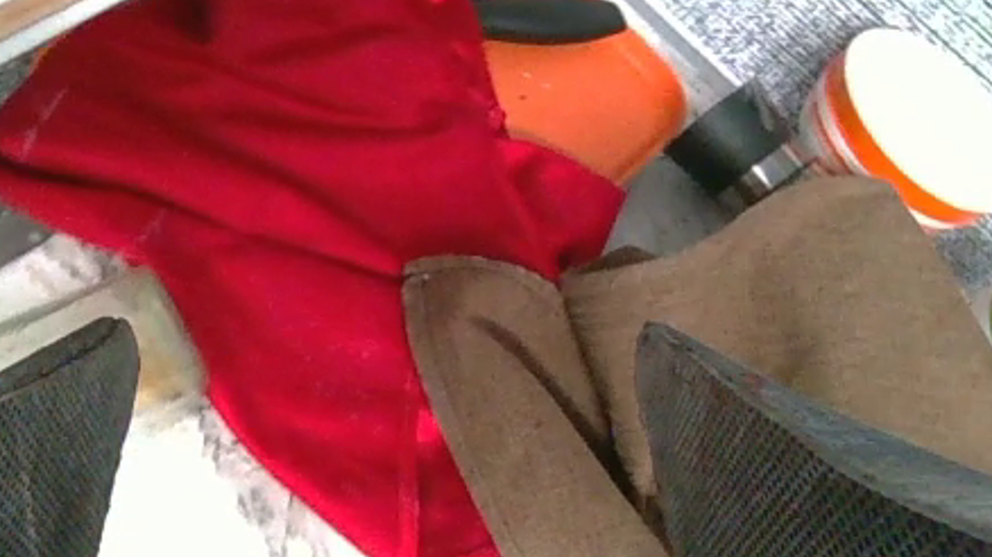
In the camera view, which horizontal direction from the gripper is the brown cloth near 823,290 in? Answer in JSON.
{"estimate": "right"}
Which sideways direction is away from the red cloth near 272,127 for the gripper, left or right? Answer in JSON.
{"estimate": "right"}
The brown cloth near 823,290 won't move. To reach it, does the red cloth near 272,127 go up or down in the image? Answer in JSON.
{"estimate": "down"}
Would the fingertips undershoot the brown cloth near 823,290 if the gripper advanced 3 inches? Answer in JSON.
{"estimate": true}
